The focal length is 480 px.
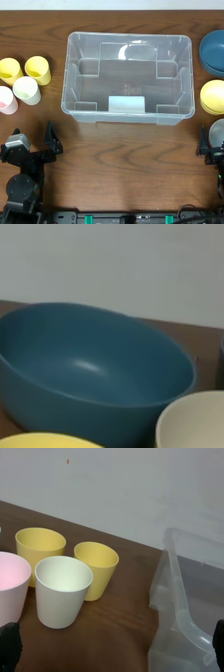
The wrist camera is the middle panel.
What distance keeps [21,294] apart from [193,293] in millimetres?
212

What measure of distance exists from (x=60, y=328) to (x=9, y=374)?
0.442 feet

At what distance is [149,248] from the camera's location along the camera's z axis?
616mm

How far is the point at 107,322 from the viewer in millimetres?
488

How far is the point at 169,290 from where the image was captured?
647 mm

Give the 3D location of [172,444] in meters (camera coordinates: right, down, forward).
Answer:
(0.040, 0.076, 0.359)

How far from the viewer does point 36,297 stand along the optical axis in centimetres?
62.1

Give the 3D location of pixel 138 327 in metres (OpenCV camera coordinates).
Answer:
(0.022, -0.008, 0.479)

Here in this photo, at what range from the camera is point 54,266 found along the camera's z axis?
0.60m

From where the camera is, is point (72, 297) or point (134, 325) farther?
point (72, 297)

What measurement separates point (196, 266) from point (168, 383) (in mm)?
238

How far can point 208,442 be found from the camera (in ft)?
1.27

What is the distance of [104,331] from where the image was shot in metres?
0.49

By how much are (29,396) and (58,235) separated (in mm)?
288

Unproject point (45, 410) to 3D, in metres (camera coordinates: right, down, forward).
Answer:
(-0.047, 0.054, 0.349)

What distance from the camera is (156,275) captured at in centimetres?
63.5

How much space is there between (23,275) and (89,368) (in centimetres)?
17.9

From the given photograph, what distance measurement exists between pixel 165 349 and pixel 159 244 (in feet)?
0.65

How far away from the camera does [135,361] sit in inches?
18.91
